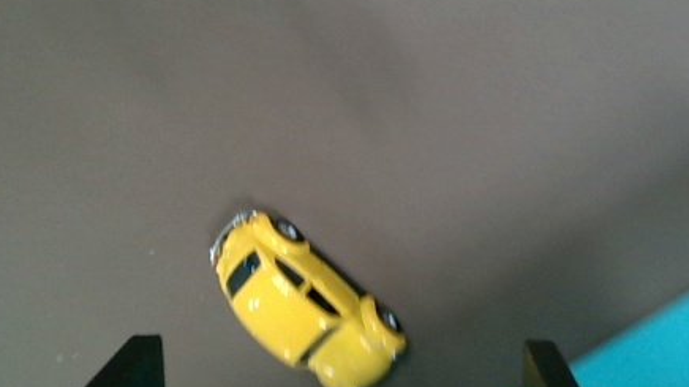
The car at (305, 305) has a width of 5.0 cm.
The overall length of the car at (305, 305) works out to 11.2 cm.
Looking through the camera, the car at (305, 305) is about 29.1 cm away.
